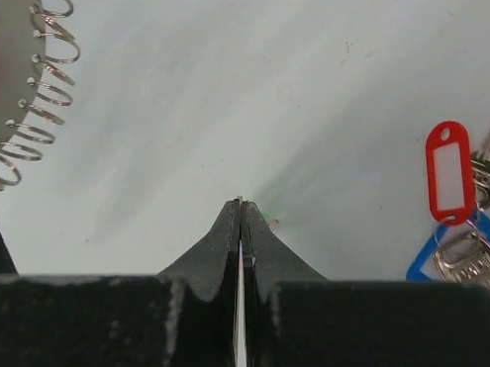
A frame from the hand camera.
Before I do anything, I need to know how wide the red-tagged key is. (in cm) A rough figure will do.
2 cm
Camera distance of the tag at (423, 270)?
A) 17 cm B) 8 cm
A
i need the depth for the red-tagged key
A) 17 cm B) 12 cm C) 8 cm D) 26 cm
A
